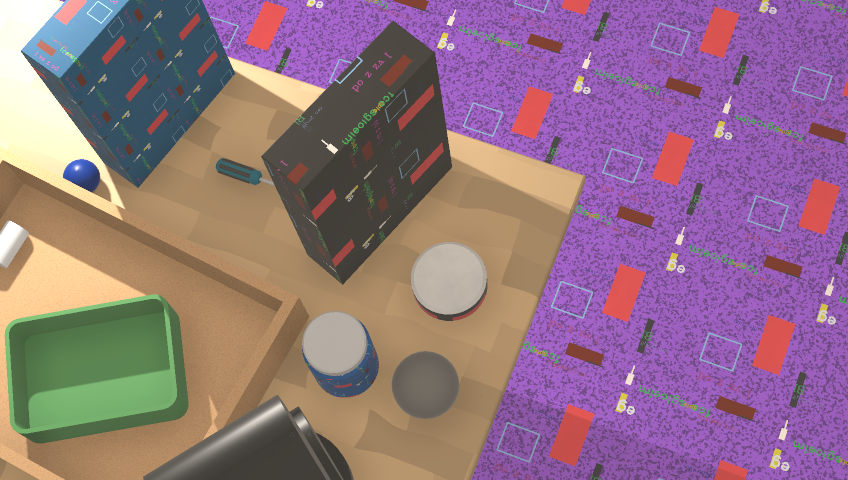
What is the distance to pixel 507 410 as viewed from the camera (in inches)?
93.88

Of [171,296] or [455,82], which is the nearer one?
[171,296]

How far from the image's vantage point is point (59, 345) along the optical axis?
1635 mm

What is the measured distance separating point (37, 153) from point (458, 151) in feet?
1.661

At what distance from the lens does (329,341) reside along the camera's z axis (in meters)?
1.507

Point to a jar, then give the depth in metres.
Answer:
(340, 354), 1.501 metres

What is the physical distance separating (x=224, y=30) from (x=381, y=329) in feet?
3.930

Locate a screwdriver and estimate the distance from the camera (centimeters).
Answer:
(240, 172), 167.6 centimeters

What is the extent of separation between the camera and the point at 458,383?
5.075 feet

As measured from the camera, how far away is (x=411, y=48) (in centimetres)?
140.3

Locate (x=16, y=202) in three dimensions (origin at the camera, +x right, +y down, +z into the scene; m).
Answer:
(-0.483, -0.044, 1.702)

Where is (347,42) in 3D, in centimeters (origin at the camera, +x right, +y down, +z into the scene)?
(-14.0, -36.3, 263.5)

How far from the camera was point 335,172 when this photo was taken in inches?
55.04

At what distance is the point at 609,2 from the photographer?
2.622 meters

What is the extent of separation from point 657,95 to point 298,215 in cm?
121.9

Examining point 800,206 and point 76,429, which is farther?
point 800,206

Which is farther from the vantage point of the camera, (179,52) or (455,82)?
(455,82)

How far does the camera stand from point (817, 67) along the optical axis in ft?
8.359

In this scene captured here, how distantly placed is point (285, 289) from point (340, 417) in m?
0.164
